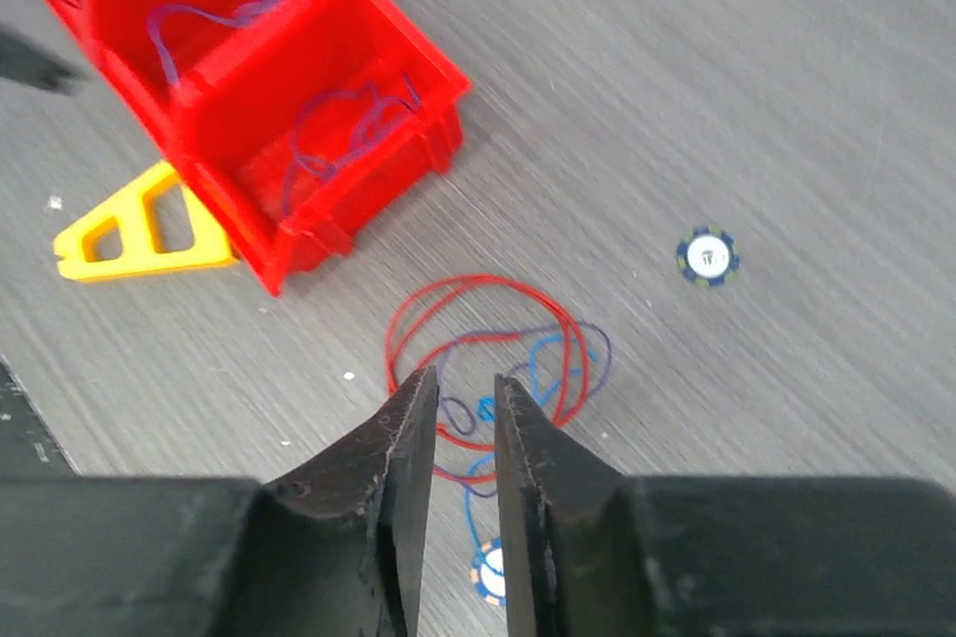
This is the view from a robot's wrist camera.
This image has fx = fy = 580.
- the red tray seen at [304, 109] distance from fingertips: 34.4 centimetres.
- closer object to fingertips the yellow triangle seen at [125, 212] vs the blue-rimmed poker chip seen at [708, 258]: The blue-rimmed poker chip.
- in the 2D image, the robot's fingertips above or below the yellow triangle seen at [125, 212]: Below.
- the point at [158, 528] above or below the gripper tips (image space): Below.
